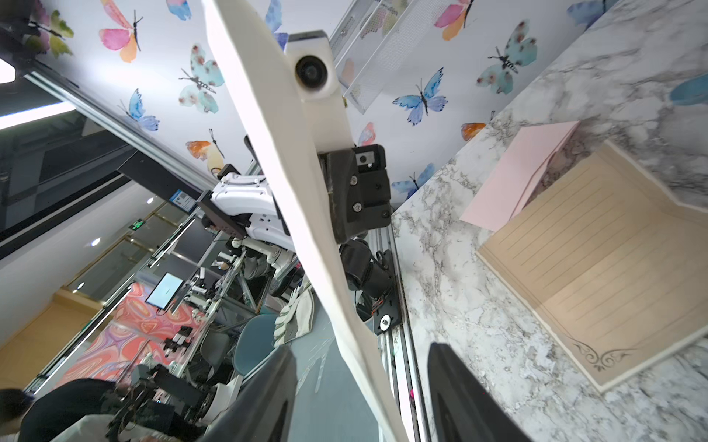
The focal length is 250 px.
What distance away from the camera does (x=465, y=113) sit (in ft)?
2.251

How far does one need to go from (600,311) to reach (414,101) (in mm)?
575

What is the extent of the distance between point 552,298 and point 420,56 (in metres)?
0.572

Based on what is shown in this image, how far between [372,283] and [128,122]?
2.463ft

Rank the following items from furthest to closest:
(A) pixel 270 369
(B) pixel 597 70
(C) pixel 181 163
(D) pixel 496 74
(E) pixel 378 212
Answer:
(C) pixel 181 163, (D) pixel 496 74, (B) pixel 597 70, (E) pixel 378 212, (A) pixel 270 369

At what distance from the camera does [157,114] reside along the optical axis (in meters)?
0.655

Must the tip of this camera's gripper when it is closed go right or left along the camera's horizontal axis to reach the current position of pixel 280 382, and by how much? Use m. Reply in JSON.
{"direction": "left", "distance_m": 0.025}

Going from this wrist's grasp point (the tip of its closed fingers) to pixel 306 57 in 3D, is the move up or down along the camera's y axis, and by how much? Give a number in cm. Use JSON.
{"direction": "up", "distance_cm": 14.4}

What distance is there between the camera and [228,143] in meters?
0.705

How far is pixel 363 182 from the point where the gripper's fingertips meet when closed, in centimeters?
13.9

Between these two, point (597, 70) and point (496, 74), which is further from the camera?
point (496, 74)

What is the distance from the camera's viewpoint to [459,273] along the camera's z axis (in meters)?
0.442

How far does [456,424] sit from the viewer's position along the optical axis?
73 mm

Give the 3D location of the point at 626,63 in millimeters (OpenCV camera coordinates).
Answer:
(446, -239, 406)

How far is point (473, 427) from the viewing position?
6.7cm

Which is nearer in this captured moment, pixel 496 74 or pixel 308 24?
pixel 308 24

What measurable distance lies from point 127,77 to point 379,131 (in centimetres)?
65.3

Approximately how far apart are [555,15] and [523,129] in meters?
0.291

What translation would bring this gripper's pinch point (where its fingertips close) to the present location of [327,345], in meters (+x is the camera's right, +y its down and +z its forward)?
(-0.073, 0.253, 0.543)

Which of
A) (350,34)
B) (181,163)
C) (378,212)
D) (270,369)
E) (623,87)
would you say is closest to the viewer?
(270,369)

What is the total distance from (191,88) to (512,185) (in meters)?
0.780

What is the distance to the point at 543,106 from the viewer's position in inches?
19.77

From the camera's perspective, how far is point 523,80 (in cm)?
63.7

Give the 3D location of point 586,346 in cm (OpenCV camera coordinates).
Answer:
(24.5, 12.5, 26.2)

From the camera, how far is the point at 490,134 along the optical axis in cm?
58.9

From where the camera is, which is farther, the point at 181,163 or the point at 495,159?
the point at 181,163

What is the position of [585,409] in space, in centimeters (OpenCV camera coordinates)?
(22.2, 17.2, 23.9)
